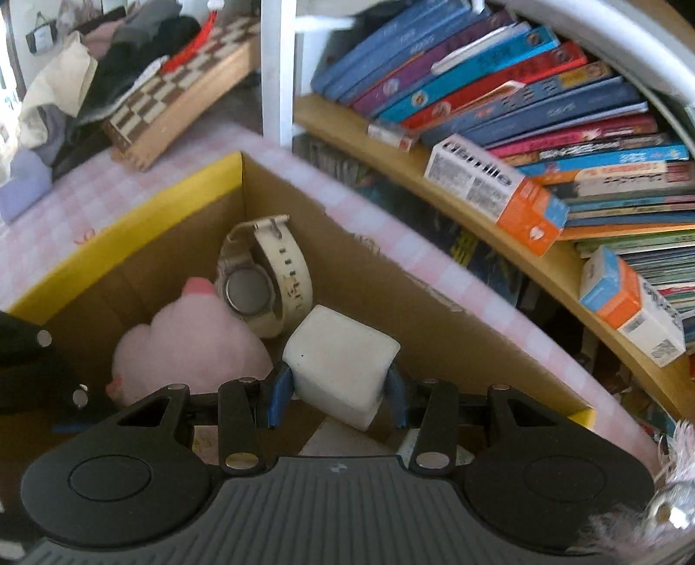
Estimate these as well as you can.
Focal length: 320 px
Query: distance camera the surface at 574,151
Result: I'd estimate 220 mm.
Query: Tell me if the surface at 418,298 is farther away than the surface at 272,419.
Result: Yes
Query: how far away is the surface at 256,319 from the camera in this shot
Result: Around 229 mm.
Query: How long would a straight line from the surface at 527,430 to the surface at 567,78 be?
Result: ~296 mm
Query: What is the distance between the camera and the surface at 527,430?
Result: About 61 mm from the camera.
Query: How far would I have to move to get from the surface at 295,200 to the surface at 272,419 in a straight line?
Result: 113 mm or so.
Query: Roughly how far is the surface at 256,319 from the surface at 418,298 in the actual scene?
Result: About 130 mm.
